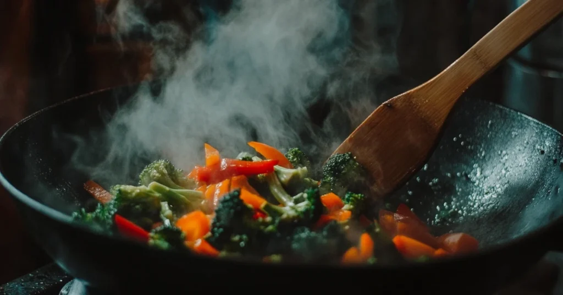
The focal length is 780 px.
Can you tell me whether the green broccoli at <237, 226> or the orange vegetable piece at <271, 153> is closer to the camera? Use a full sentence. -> The nearer to the camera, of the green broccoli at <237, 226> and the orange vegetable piece at <271, 153>, is the green broccoli.
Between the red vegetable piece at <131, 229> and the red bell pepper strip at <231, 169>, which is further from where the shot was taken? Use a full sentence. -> Comparing how far the red bell pepper strip at <231, 169> and the red vegetable piece at <131, 229> are from the camera, the farther is the red bell pepper strip.
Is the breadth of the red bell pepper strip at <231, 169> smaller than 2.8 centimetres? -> Yes
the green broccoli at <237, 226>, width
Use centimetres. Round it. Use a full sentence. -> Edge to edge, the green broccoli at <237, 226> spans 3 centimetres.
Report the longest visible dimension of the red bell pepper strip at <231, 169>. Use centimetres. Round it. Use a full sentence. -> The span of the red bell pepper strip at <231, 169> along its longest direction is 6 centimetres.
